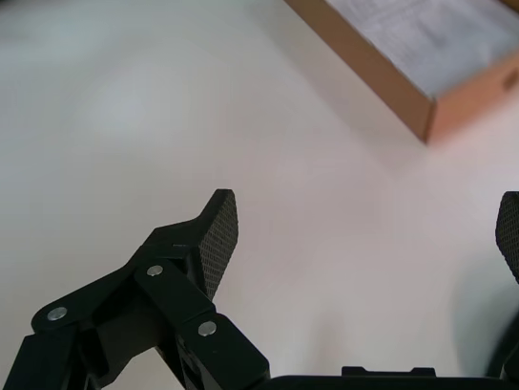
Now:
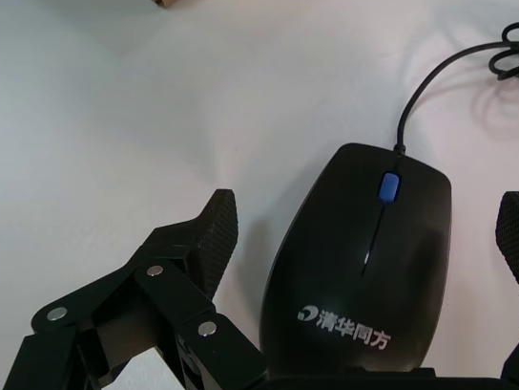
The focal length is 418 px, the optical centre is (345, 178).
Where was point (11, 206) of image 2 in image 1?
[336, 259]
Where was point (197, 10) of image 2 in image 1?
[452, 146]
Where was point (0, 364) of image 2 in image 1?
[330, 358]
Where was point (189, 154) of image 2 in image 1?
[443, 252]
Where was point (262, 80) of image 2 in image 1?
[494, 210]
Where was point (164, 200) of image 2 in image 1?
[426, 280]
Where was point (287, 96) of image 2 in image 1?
hidden
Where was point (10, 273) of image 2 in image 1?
[335, 302]
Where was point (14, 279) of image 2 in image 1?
[337, 307]
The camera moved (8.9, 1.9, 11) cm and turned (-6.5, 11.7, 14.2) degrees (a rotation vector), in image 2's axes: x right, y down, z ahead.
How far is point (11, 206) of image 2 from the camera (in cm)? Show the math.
Same point in image 1: (336, 259)
Lens distortion: small
With the camera's turn undone = (336, 259) rotated by (6.5, -11.7, -14.2) degrees = (265, 222)
Shift in x = 265 - 11 = 254 px
Pixels from centre = 265 - 345 = -80 px
Depth = (focal length * move right - pixels from centre * move ahead) / shift = (418 * 8.9 - (-80) * 11) / 254 = (3720.2 - (-880)) / 254 = 4600.2 / 254 = 18.1 cm
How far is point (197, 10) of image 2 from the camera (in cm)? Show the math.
Same point in image 1: (452, 146)
Lens distortion: small
With the camera's turn undone = (452, 146) rotated by (6.5, -11.7, -14.2) degrees = (350, 85)
Shift in x = 350 - 197 = 153 px
Pixels from centre = 350 - 345 = 5 px
Depth = (focal length * move right - pixels from centre * move ahead) / shift = (418 * 8.9 - 5 * 11) / 153 = (3720.2 - 55) / 153 = 3665.2 / 153 = 24.0 cm
